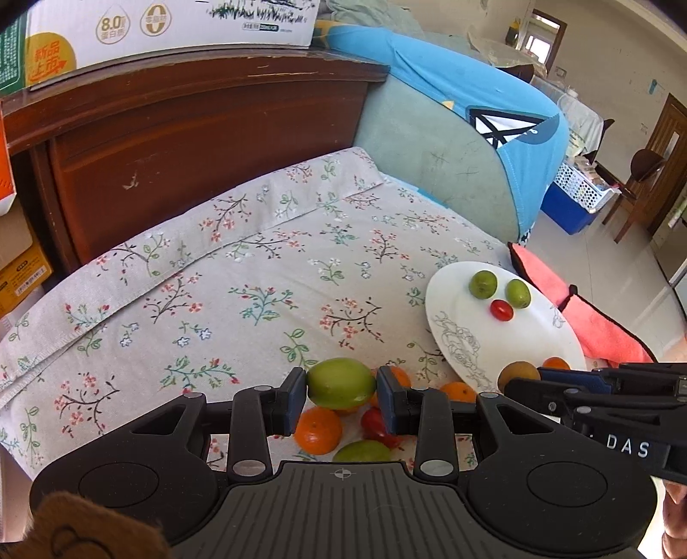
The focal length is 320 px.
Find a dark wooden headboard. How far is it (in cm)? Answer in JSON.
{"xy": [129, 144], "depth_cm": 19.0}
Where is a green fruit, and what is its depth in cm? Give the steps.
Location: (342, 383)
Edges: (341, 357), (341, 409)
Size in the image = 409 - 357 = 52 px
True size ~ 2.5 cm
Depth = focal length * true size / size in the image = 320 * 2.5 / 52 = 15.4 cm
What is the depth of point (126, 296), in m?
0.218
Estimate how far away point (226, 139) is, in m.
0.275
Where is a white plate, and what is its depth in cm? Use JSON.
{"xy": [478, 344], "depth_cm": 28.1}
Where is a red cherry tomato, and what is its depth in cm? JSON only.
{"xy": [370, 422], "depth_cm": 19.7}
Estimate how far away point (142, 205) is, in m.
0.236
